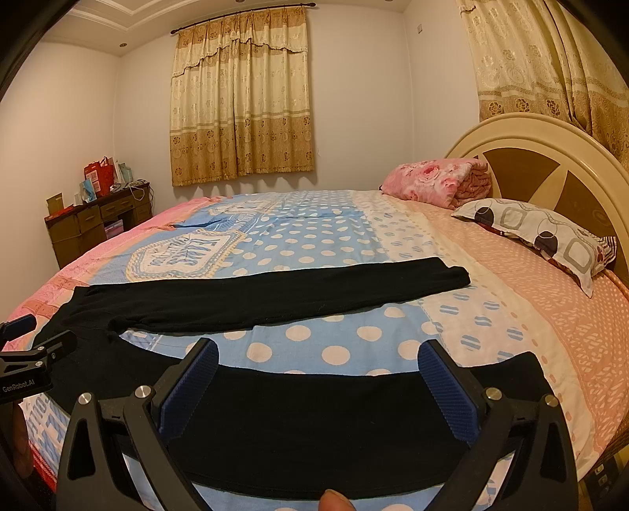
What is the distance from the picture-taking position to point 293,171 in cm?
213.4

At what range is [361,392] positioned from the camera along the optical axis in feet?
0.683

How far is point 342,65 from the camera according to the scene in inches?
66.69

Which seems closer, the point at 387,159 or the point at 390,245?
the point at 390,245

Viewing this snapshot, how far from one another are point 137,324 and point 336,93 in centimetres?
238.6

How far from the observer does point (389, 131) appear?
1.992 metres

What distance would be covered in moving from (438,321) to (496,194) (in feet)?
3.860

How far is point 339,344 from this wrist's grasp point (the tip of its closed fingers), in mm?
161

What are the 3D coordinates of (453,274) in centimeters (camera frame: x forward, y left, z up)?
(40.0, -25.4, -0.6)

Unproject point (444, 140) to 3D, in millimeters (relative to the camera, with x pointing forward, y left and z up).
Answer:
(1471, -972, 995)

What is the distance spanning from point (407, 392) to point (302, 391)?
103mm

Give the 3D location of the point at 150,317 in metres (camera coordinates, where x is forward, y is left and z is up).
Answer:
(0.306, 0.260, -0.073)

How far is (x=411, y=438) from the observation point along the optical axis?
16.3cm

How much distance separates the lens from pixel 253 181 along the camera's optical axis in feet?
7.243

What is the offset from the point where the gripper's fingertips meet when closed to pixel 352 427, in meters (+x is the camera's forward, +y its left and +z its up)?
(0.050, -0.030, -0.102)

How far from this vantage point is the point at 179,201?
7.320 ft

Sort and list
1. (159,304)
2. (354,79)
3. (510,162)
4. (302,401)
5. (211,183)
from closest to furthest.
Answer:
(302,401) → (159,304) → (510,162) → (354,79) → (211,183)

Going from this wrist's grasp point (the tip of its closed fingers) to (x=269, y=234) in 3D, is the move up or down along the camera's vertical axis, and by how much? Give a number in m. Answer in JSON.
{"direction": "up", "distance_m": 0.140}

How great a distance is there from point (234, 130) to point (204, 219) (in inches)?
61.77

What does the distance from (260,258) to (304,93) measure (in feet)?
6.722

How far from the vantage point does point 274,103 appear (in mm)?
1835

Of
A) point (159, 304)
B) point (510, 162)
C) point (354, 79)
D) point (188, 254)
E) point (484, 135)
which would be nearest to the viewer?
point (159, 304)

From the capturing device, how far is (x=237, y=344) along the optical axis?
28.1 cm

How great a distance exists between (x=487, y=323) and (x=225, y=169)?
2368 mm

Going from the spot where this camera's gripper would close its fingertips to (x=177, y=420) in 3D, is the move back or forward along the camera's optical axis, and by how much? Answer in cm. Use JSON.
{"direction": "back", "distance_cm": 6.6}

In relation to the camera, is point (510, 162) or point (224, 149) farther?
point (224, 149)

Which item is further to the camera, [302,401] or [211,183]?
[211,183]
